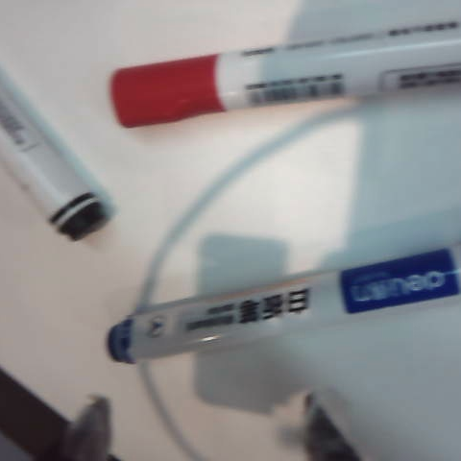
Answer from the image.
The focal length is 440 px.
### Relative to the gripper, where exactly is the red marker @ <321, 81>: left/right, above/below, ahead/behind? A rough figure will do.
3 cm to the right, 6 cm up, 5 cm forward

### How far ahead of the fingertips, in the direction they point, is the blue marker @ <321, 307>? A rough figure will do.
3 cm

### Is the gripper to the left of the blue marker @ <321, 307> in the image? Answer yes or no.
yes

